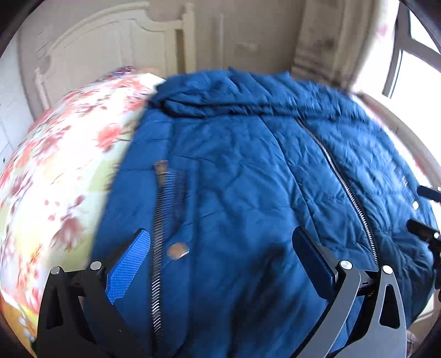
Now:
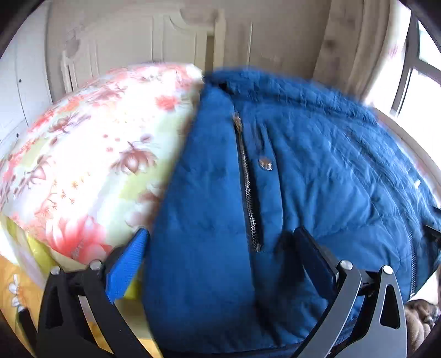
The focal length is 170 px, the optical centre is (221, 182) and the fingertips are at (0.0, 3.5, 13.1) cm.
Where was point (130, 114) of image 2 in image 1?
[67, 168]
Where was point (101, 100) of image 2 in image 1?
[43, 155]
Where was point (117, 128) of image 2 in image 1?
[55, 191]
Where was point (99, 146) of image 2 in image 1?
[42, 215]
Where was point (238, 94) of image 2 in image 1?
[182, 114]
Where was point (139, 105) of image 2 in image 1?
[77, 151]
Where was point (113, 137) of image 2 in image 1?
[53, 202]
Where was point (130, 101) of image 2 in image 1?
[69, 148]
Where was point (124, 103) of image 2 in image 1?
[62, 155]
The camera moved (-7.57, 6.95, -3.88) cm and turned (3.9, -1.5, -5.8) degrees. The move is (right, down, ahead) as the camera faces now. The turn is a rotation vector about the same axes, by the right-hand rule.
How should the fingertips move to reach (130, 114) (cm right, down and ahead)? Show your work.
Same point in image 1: (67, 168)
Lens distortion: too large to triangulate
Depth: about 21.1 cm
Right of the camera: about -13.5 cm
Down from the camera: about -10.0 cm
Offset = (right, down, depth) - fingertips = (-13.5, -10.0, 21.1) - (0.0, 3.5, 13.1) = (-13.5, -13.5, 8.0) cm
Between the fingers? no
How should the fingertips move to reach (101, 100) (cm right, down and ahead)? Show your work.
Same point in image 1: (43, 155)
Lens distortion: too large to triangulate
Depth: about 19.3 cm
Right of the camera: about -18.6 cm
Down from the camera: about -12.7 cm
Offset = (right, down, depth) - fingertips = (-18.6, -12.7, 19.3) - (0.0, 3.5, 13.1) = (-18.6, -16.2, 6.2) cm
Between the fingers? no
